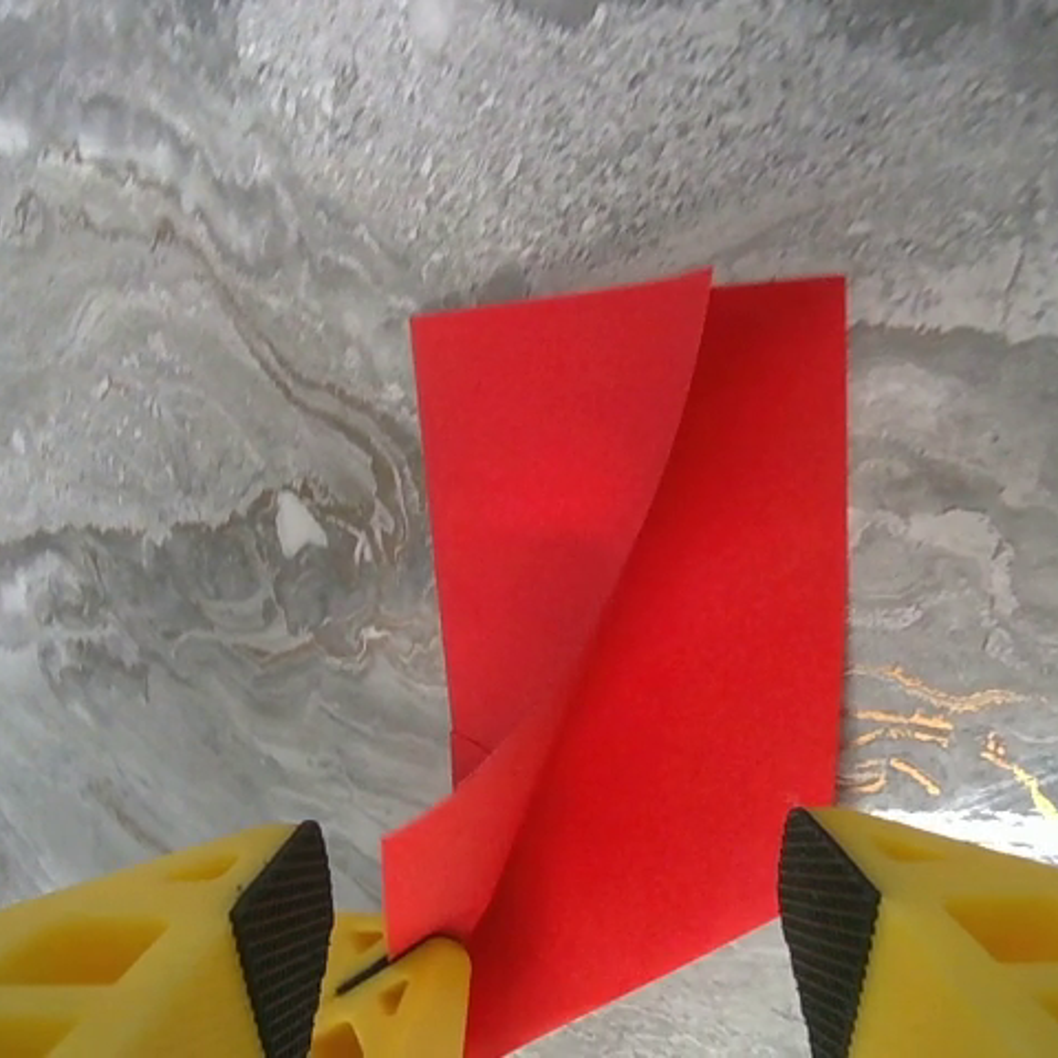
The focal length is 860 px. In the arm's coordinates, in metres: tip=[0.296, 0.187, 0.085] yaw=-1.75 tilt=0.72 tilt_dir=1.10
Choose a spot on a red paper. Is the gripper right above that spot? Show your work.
Red paper: at (635, 446)
Where the gripper would land: (813, 658)
Error right in the picture ≈ -0.034 m
Error up in the picture ≈ 0.034 m
Picture right, in the arm's axes = (cos(yaw), sin(yaw)) = (cos(-1.75), sin(-1.75)) = (-0.178, -0.984)
Picture up, in the arm's axes = (-sin(yaw), cos(yaw)) = (0.984, -0.178)
Move = error right × picture right + error up × picture up = -0.034 × (-0.178, -0.984) + 0.034 × (0.984, -0.178) = (0.040, 0.027) m
Target = tip + move = (0.296, 0.187) + (0.040, 0.027) = (0.336, 0.214) m
Distance to move = √(0.040² + 0.027²) = 0.048 m
Lined up (within 0.02 m)? 0.048 ≥ 0.02, so no
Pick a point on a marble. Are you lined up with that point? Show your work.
Marble: at (146, 232)
Where the gripper would land: (813, 658)
Error right in the picture ≈ -0.200 m
Error up in the picture ≈ 0.082 m
Picture right, in the arm's axes = (cos(yaw), sin(yaw)) = (cos(-1.75), sin(-1.75)) = (-0.178, -0.984)
Picture up, in the arm's axes = (-sin(yaw), cos(yaw)) = (0.984, -0.178)
Move = error right × picture right + error up × picture up = -0.200 × (-0.178, -0.984) + 0.082 × (0.984, -0.178) = (0.116, 0.182) m
Target = tip + move = (0.296, 0.187) + (0.116, 0.182) = (0.412, 0.369) m
Distance to move = √(0.116² + 0.182²) = 0.216 m
Lined up (within 0.02 m)? 0.216 ≥ 0.02, so no
